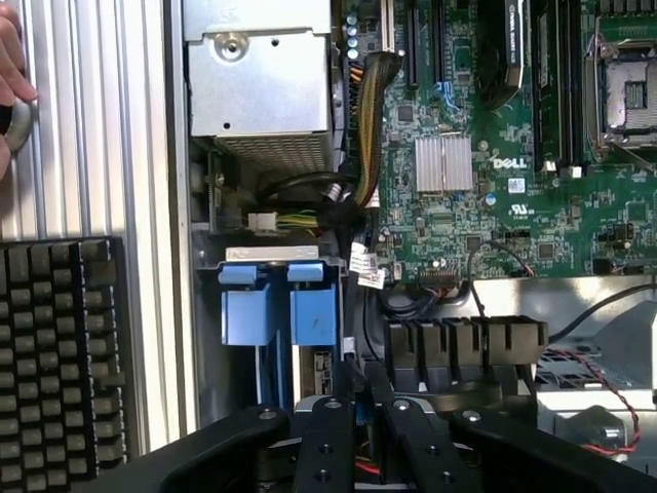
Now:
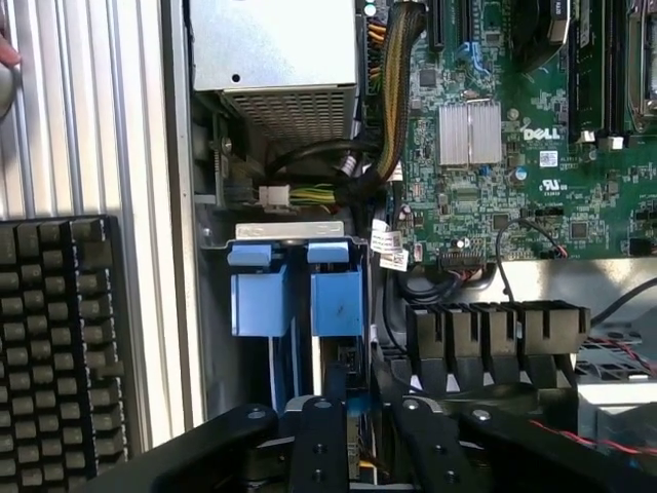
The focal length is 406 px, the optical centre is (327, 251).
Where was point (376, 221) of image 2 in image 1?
[354, 244]
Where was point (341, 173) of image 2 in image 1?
[327, 198]
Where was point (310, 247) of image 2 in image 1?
[290, 267]
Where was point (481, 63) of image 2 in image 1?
[454, 100]
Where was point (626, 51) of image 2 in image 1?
[583, 91]
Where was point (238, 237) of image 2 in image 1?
[228, 259]
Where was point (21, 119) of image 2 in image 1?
[36, 150]
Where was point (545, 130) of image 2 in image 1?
[513, 160]
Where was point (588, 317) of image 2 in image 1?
[547, 331]
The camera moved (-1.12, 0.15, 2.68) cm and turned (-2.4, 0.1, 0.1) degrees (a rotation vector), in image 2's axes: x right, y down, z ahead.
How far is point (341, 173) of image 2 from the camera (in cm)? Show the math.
Same point in image 1: (327, 198)
Lens distortion: small
With the camera's turn undone = (327, 198) rotated by (2.4, -0.1, -0.1) degrees = (326, 181)
Disparity in x = 326 - 341 = -15 px
Pixels from centre = 326 - 327 = -1 px
Depth = (focal length * move right - pixels from centre * move ahead) / disparity = (406 * (-1.12) - (-1) * 2.68) / (-15) = (-454.72 - (-2.68)) / (-15) = -452.04 / (-15) = 30.1 cm
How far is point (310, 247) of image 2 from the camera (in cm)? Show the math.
Same point in image 1: (290, 267)
Lens distortion: small
With the camera's turn undone = (290, 267) rotated by (2.4, -0.1, -0.1) degrees = (289, 250)
Disparity in x = 289 - 310 = -21 px
Pixels from centre = 289 - 327 = -38 px
Depth = (focal length * move right - pixels from centre * move ahead) / disparity = (406 * (-1.12) - (-38) * 2.68) / (-21) = (-454.72 - (-101.84)) / (-21) = -352.88 / (-21) = 16.8 cm
